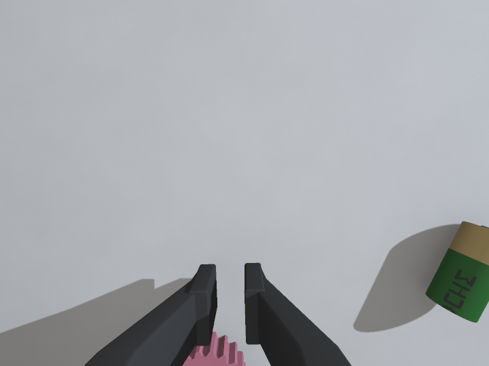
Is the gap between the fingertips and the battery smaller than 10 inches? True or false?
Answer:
true
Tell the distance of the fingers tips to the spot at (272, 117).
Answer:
about 3.9 inches
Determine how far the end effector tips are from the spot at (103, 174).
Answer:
about 3.9 inches
